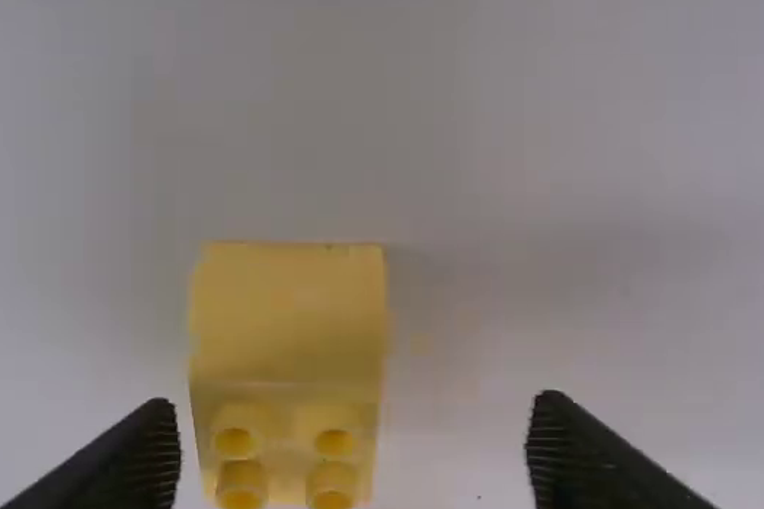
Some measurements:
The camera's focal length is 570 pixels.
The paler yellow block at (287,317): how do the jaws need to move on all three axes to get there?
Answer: left by 1.1 centimeters, then up by 1.9 centimeters, then forward by 0.5 centimeters
